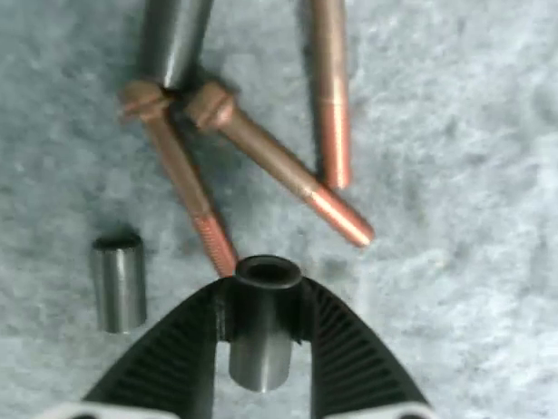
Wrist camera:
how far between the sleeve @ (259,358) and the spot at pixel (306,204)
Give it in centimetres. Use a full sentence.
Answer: The distance of the sleeve @ (259,358) from the spot at pixel (306,204) is about 5.5 cm.
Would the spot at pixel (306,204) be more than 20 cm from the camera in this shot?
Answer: No
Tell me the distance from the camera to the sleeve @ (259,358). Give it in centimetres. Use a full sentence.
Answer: In this image, the depth of the sleeve @ (259,358) is roughly 11.5 cm.
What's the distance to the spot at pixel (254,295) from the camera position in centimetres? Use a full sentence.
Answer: The spot at pixel (254,295) lies at roughly 10.9 cm from the camera.
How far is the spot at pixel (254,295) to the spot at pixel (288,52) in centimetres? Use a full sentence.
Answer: distance from the spot at pixel (254,295) to the spot at pixel (288,52) is roughly 7.5 cm
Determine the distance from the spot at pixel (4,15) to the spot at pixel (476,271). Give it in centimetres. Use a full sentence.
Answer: Between the spot at pixel (4,15) and the spot at pixel (476,271), the distance is 18.1 cm.
